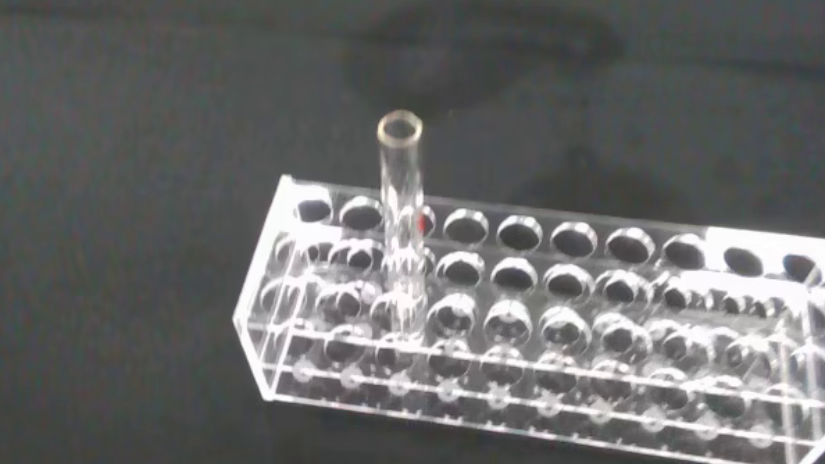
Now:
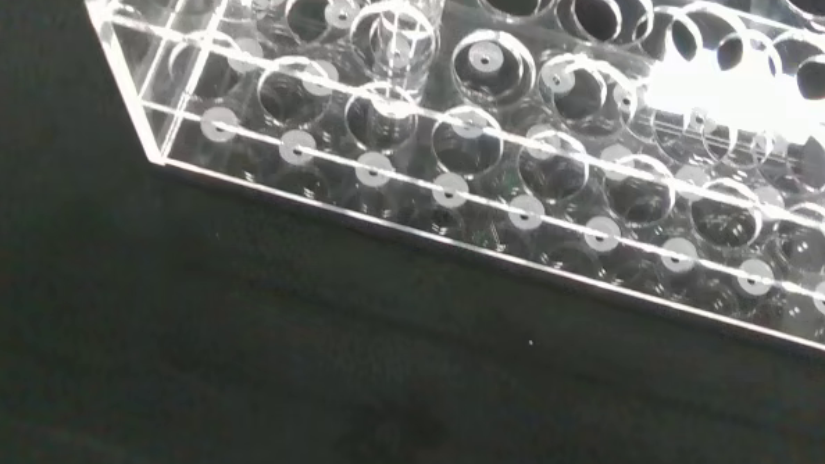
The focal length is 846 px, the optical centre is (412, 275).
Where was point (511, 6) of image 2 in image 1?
[464, 280]
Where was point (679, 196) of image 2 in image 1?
[581, 377]
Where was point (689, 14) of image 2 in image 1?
[561, 272]
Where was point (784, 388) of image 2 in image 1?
out of view
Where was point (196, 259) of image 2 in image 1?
[297, 455]
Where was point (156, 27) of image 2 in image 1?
[266, 324]
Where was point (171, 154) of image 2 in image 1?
[277, 392]
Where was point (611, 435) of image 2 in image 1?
out of view
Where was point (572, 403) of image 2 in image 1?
out of view
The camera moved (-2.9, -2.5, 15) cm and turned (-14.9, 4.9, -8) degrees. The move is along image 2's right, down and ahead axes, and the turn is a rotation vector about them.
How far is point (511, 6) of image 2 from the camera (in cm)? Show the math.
In image 1: (464, 280)
Lens distortion: small
Corrected for the turn = (464, 280) rotated by (14.9, -4.9, 8) degrees = (406, 58)
Parallax in x = 406 - 511 = -105 px
Pixels from centre = 406 - 412 = -6 px
Depth = (focal length * move right - pixels from centre * move ahead) / parallax = (846 * (-2.9) - (-6) * 15) / (-105) = (-2453.4 - (-90)) / (-105) = -2363.4 / (-105) = 22.5 cm
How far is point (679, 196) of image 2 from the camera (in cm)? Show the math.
In image 1: (581, 377)
Lens distortion: small
Corrected for the turn = (581, 377) rotated by (14.9, -4.9, 8) degrees = (506, 174)
Parallax in x = 506 - 679 = -173 px
Pixels from centre = 506 - 412 = 94 px
Depth = (focal length * move right - pixels from centre * move ahead) / parallax = (846 * (-2.9) - 94 * 15) / (-173) = (-2453.4 - 1410) / (-173) = -3863.4 / (-173) = 22.3 cm
